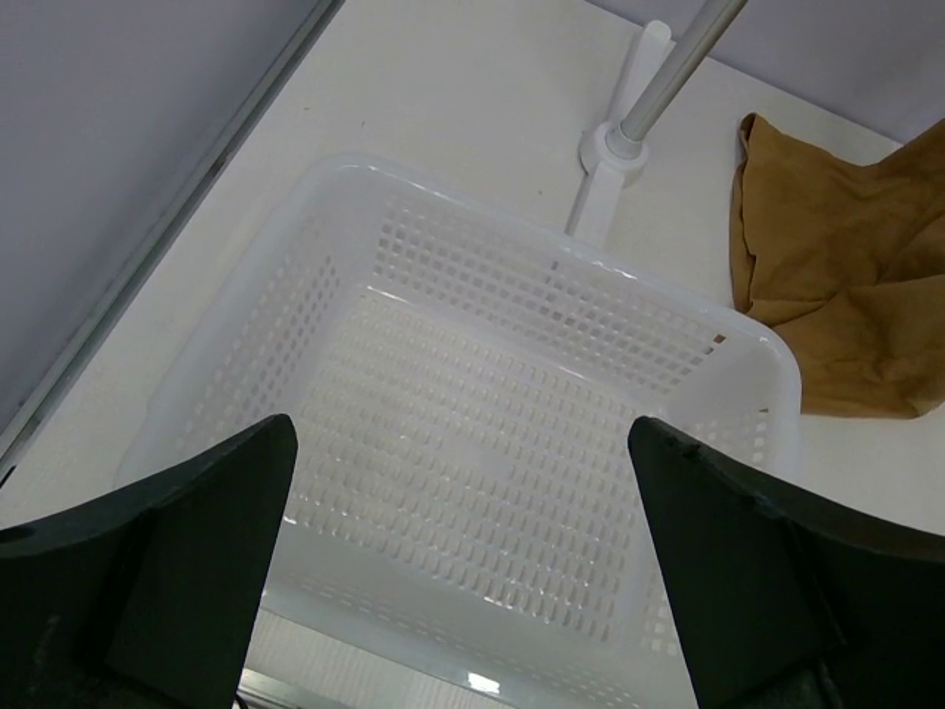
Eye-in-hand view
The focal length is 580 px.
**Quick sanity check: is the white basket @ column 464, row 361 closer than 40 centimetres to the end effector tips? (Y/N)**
Y.

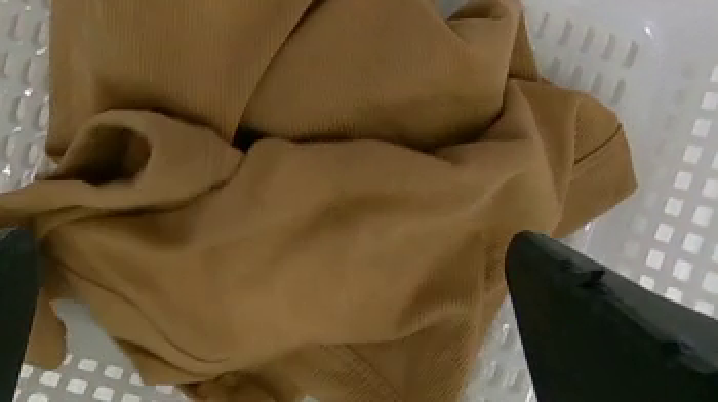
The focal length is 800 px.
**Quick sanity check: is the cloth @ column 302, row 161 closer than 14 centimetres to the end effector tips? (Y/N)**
Y.

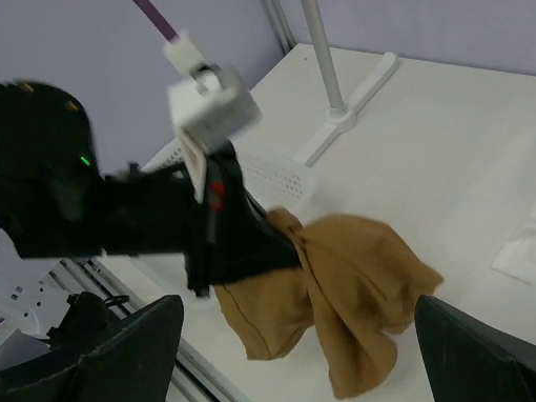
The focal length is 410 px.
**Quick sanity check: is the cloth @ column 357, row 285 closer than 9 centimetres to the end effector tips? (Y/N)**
N.

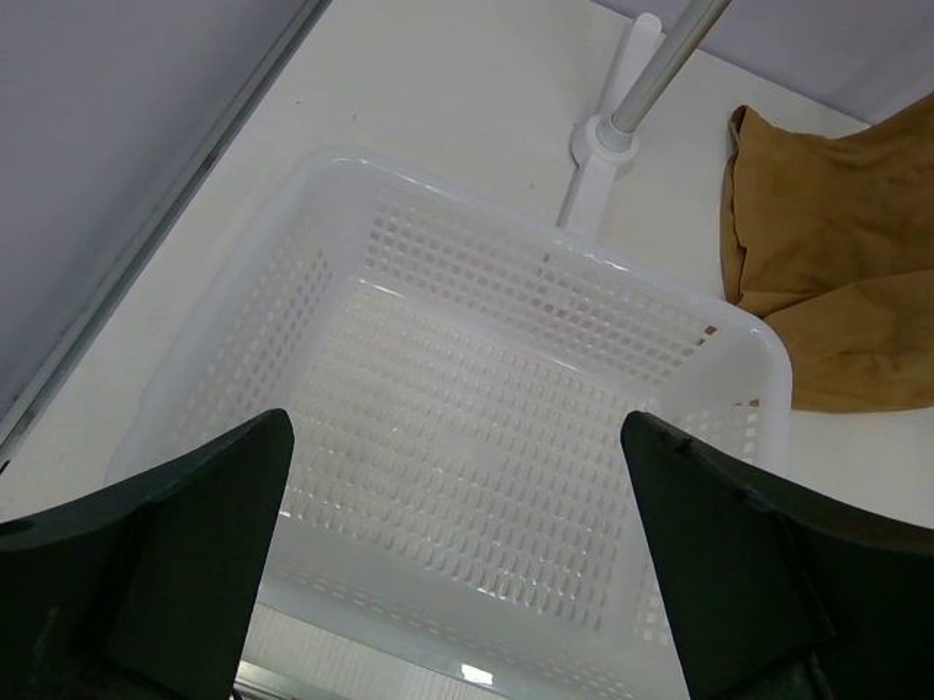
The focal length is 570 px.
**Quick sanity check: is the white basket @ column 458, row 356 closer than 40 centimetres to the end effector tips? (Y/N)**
Y.

